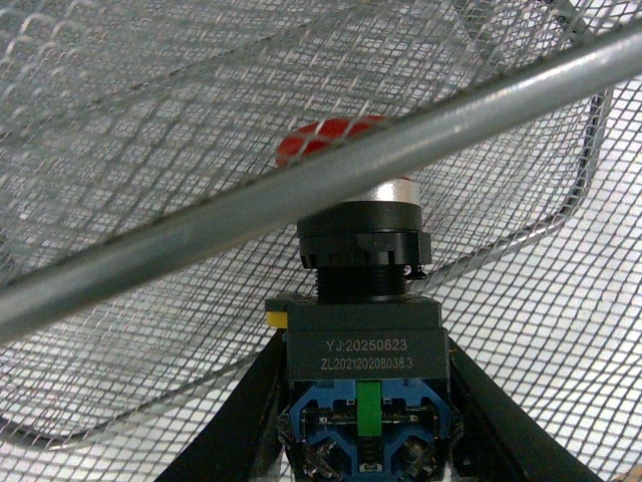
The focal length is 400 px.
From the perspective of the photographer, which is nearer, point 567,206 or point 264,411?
point 264,411

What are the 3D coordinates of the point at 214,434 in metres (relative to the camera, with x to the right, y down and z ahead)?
(-0.017, 0.030, 0.065)

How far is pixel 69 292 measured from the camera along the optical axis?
0.082 m

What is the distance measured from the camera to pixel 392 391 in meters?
0.076

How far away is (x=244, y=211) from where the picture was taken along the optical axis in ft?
0.255

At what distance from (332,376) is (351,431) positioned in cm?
1.1

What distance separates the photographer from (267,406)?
0.072 metres

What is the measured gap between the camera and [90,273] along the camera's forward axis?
80 mm

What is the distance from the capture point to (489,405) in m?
0.072

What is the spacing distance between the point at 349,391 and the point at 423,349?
16 millimetres

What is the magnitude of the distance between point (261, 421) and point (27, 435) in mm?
87

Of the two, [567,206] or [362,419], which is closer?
[362,419]

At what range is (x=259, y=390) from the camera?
7.5 centimetres

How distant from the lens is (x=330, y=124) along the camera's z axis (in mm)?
83

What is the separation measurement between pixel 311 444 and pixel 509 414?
3.6 cm

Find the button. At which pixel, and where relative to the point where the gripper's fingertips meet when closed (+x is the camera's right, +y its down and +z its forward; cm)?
[362, 345], offset (-0.1, -0.3, -2.5)

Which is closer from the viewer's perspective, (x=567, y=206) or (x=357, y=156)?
(x=357, y=156)

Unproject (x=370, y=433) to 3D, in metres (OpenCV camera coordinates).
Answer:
(0.009, 0.035, 0.075)
